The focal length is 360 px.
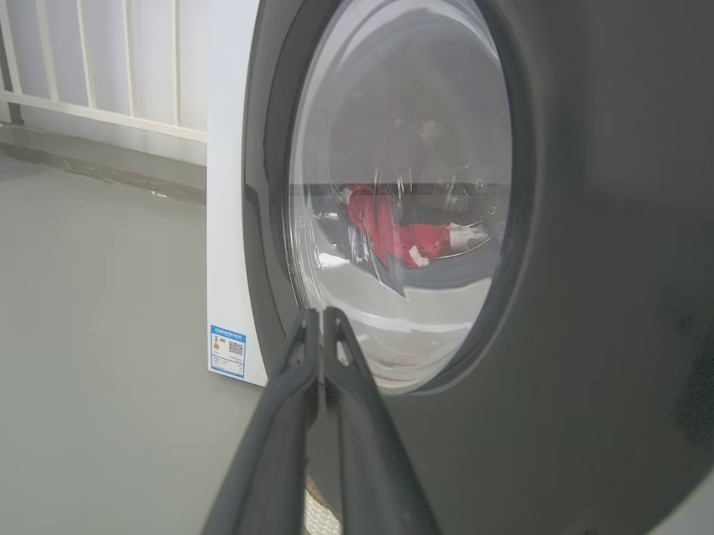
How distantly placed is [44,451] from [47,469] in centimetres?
2.9

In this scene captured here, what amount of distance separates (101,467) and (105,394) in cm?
11.9

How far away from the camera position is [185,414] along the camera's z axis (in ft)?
1.75

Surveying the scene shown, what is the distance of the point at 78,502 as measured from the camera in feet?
1.28

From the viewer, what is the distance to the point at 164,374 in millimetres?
579

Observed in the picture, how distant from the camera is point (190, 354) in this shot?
0.63 metres

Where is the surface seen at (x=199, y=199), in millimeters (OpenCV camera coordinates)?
(-496, -216, 1113)

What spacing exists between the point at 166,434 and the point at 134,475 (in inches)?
2.71

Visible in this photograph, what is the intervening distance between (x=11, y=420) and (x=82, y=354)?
0.14 metres

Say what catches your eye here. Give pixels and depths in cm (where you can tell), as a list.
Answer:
- white railing (90, 105)
- blue label (227, 351): 59.3 cm

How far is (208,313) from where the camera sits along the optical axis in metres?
0.56

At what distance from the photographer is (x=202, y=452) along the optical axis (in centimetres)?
49.5

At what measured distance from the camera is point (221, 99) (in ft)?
1.37

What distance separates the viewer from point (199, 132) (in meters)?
1.12

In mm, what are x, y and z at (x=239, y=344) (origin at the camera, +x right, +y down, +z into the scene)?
(-195, 128, 582)

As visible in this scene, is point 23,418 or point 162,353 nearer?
point 23,418
